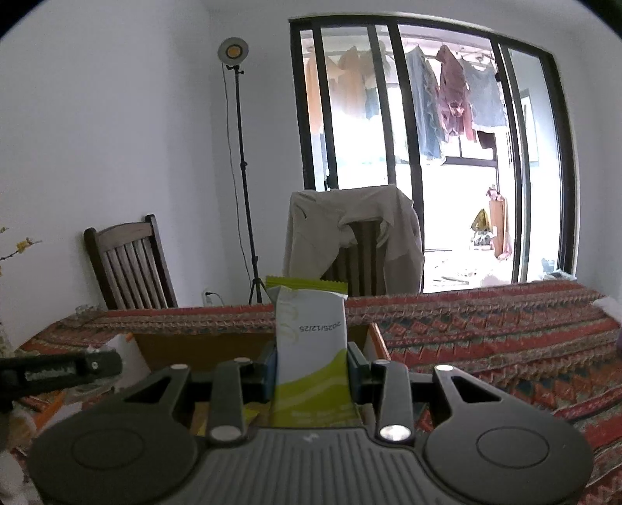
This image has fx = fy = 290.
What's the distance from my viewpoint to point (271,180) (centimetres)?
178.0 centimetres.
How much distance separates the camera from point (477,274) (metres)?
2.749 metres.
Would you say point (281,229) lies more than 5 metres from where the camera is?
No.
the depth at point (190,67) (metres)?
1.285 metres.
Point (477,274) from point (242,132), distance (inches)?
103.7 inches.
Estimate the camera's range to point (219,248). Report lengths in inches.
72.4 inches.
